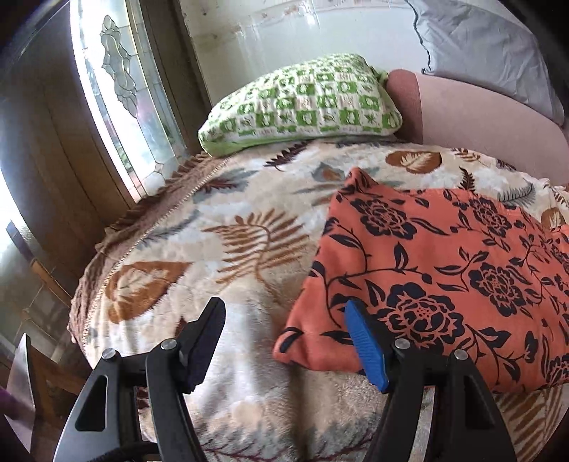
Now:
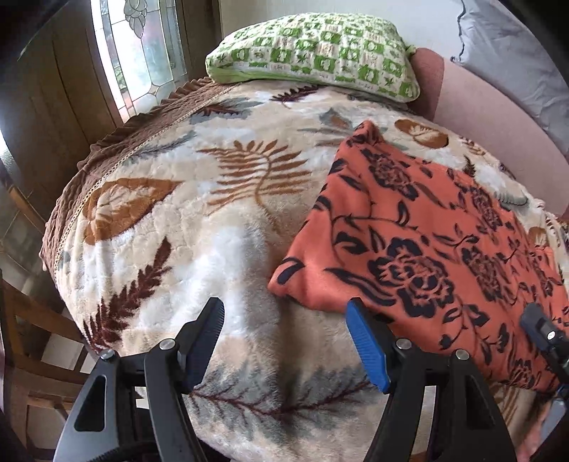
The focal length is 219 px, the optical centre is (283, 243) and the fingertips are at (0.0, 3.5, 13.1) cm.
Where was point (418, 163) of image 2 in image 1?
[413, 196]
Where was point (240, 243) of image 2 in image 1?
[244, 318]
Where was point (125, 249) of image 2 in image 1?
[147, 328]
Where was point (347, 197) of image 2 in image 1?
[340, 257]
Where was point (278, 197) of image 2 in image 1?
[276, 269]
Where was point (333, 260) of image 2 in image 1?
[329, 324]
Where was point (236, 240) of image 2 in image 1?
[240, 316]
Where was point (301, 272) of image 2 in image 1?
[300, 339]
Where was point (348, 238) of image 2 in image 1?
[343, 299]
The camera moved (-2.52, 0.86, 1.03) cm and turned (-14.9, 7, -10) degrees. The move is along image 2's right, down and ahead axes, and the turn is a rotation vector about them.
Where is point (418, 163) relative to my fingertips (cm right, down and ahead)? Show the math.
Same point in image 1: (413, 196)
Lens distortion: too large to triangulate
Depth ≈ 24.2 cm
Right of the camera ≈ 18.5 cm
Down from the camera ≈ -11.0 cm
Offset = (right, down, depth) − fingertips = (18.5, -11.0, 24.2) − (0.0, 3.5, 13.1) = (18.5, -14.5, 11.1) cm
If I closed now, would that point be between the fingertips? no
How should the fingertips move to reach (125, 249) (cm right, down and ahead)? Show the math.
Same point in image 1: (147, 328)
Lens distortion: too large to triangulate
Depth ≈ 17.9 cm
Right of the camera ≈ -16.0 cm
Down from the camera ≈ 0.6 cm
Offset = (right, down, depth) − fingertips = (-16.0, 0.6, 17.9) − (0.0, 3.5, 13.1) = (-16.0, -2.9, 4.8) cm
If I closed now, would that point be between the fingertips? no
